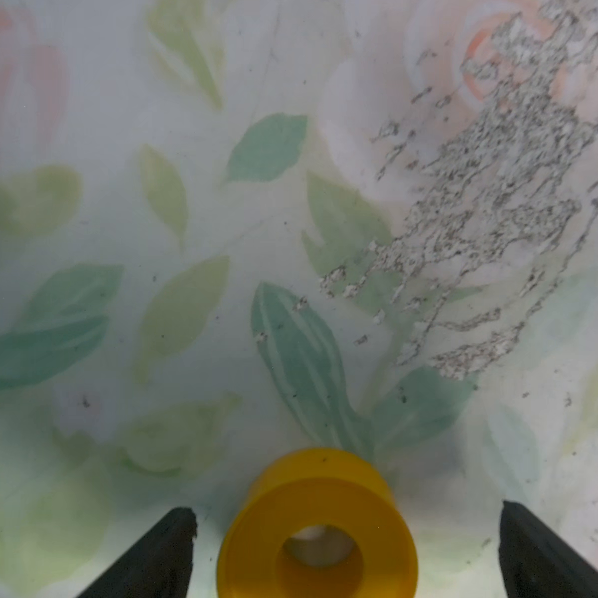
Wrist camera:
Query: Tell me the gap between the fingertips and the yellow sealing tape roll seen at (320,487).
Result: 0.5 inches.
